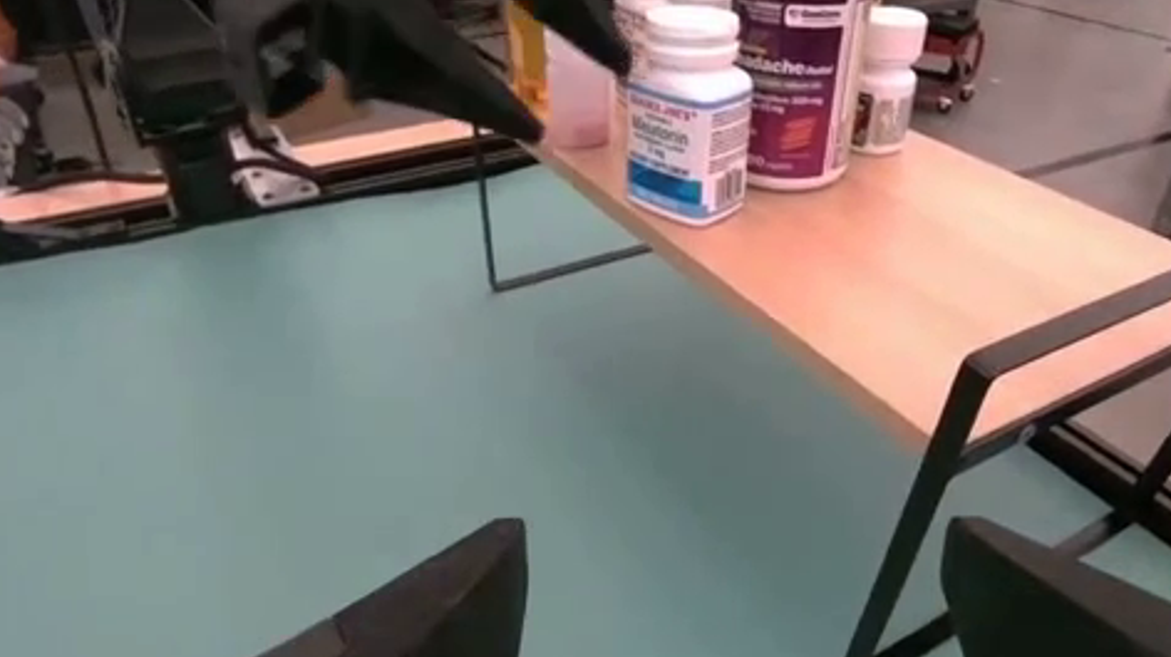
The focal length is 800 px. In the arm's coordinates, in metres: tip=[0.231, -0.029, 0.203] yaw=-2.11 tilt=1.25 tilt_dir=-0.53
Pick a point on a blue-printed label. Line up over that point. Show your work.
Blue-printed label: pixel (683, 110)
Going straight down, the gripper lands: below the image
Offset right in the image ≈ 0.000 m
Offset up in the image ≈ 0.275 m
Image right, in the arm's axes = (cos(yaw), sin(yaw)) = (cos(-2.11), sin(-2.11)) = (-0.513, -0.858)
Image up, in the arm's axes = (-sin(yaw), cos(yaw)) = (0.858, -0.513)
Move = offset right × image right + offset up × image up = 0.000 × (-0.513, -0.858) + 0.275 × (0.858, -0.513) = (0.236, -0.141) m
Target = tip + move = (0.231, -0.029) + (0.236, -0.141) = (0.467, -0.170) m
Distance to move = √(0.236² + (-0.141)²) = 0.275 m
Lined up already (within 0.02 m)? 0.275 ≥ 0.02, so no
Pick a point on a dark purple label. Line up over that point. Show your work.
Dark purple label: pixel (800, 68)
Going straight down, the gripper lands: below the image
Offset right in the image ≈ 0.050 m
Offset up in the image ≈ 0.294 m
Image right, in the arm's axes = (cos(yaw), sin(yaw)) = (cos(-2.11), sin(-2.11)) = (-0.513, -0.858)
Image up, in the arm's axes = (-sin(yaw), cos(yaw)) = (0.858, -0.513)
Move = offset right × image right + offset up × image up = 0.050 × (-0.513, -0.858) + 0.294 × (0.858, -0.513) = (0.227, -0.194) m
Target = tip + move = (0.231, -0.029) + (0.227, -0.194) = (0.458, -0.223) m
Distance to move = √(0.227² + (-0.194)²) = 0.299 m
Lined up already (within 0.02 m)? 0.299 ≥ 0.02, so no
